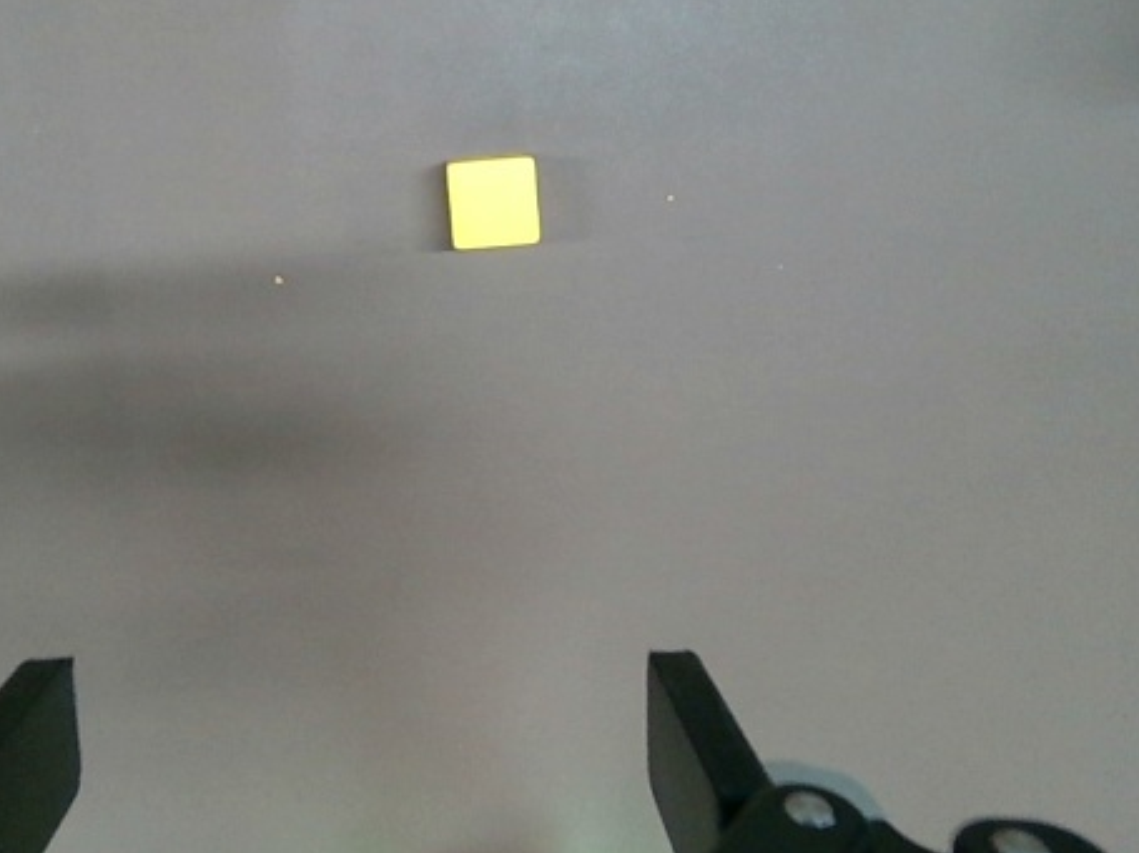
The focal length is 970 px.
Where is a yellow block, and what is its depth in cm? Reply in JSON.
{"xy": [490, 189], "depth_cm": 55.4}
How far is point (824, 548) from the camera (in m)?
0.636
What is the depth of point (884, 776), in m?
0.672
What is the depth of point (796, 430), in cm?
61.9
